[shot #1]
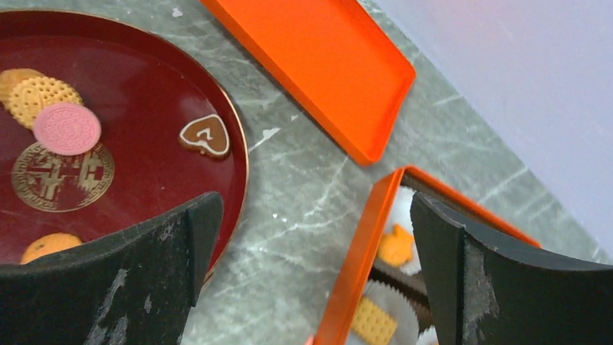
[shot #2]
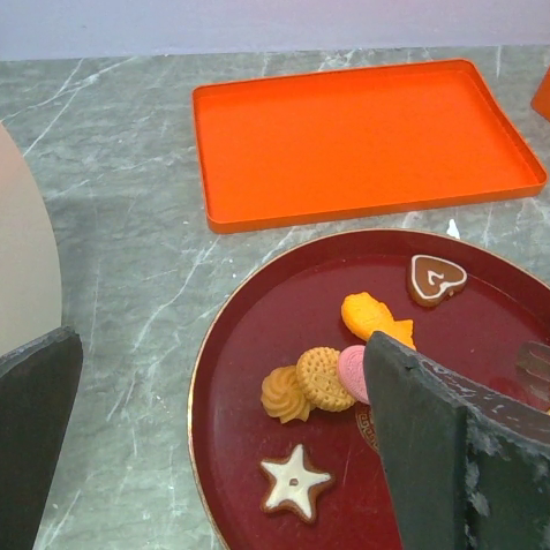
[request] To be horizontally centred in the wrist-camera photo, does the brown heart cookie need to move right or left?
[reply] left
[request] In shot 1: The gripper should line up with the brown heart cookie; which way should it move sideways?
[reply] left
